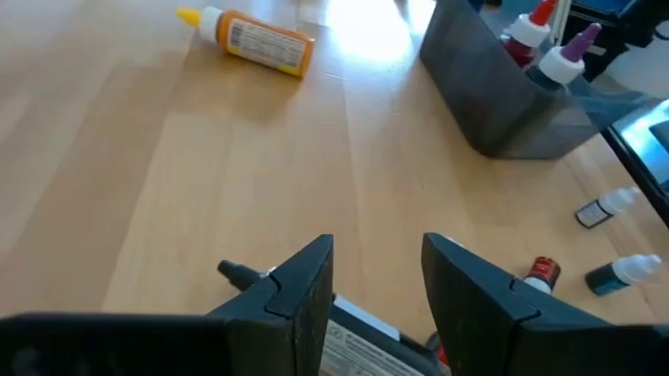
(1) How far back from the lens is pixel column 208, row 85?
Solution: 276 millimeters
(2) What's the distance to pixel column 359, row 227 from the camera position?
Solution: 235 millimeters
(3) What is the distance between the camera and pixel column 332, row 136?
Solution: 282 millimeters
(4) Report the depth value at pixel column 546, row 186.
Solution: 324 millimeters
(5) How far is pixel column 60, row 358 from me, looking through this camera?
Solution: 37 millimeters
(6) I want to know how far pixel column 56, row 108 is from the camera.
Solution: 223 millimeters
